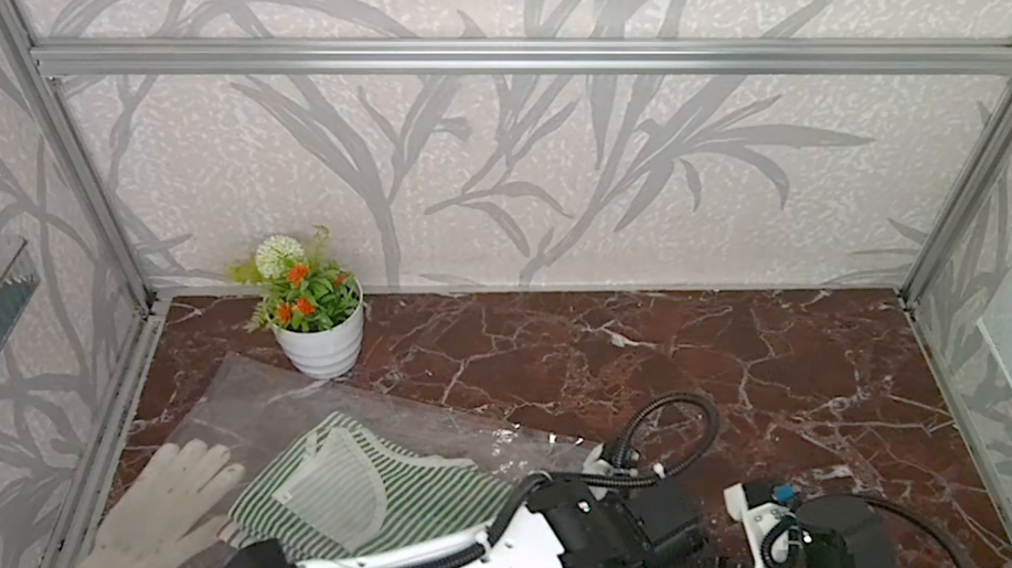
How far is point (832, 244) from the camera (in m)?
1.222
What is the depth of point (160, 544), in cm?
96.4
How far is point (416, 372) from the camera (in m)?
1.138
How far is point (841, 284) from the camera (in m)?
1.272
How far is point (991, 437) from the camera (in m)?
1.103
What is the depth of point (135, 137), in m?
1.065
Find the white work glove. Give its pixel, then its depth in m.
(181, 482), 1.016 m
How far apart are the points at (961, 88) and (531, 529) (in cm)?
86.5
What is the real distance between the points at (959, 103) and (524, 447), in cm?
70.5
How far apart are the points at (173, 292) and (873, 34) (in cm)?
102.7
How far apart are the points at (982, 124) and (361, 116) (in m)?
0.807
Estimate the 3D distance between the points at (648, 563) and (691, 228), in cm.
68.3
